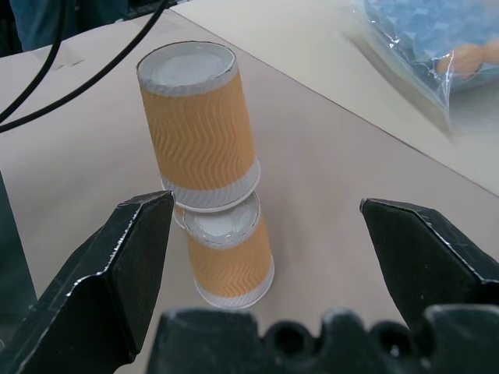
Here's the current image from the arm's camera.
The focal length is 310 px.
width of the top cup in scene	0.05 m.
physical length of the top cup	0.09 m.
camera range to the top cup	0.15 m.
